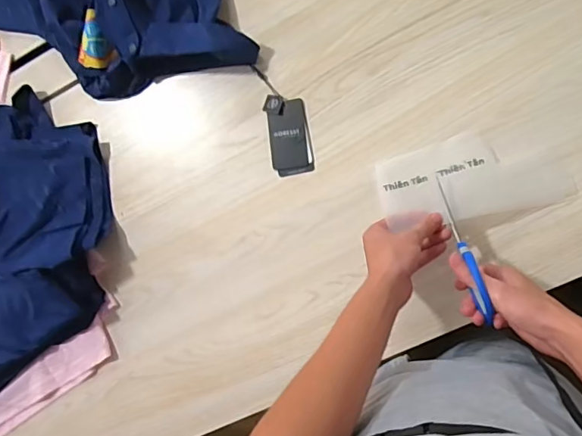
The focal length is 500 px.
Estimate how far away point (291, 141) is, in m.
0.654
